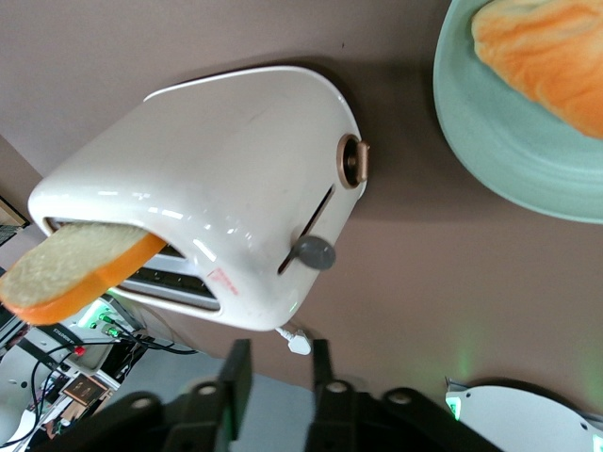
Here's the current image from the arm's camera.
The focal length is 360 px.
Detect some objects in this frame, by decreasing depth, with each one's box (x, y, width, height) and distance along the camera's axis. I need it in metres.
1. white power plug: [276, 328, 36, 27]; 0.581 m
2. light green plate: [433, 0, 170, 223]; 0.243 m
3. bread slice: [0, 222, 166, 103]; 0.215 m
4. white toaster: [29, 66, 338, 265]; 0.190 m
5. bread slice: [472, 0, 131, 138]; 0.169 m

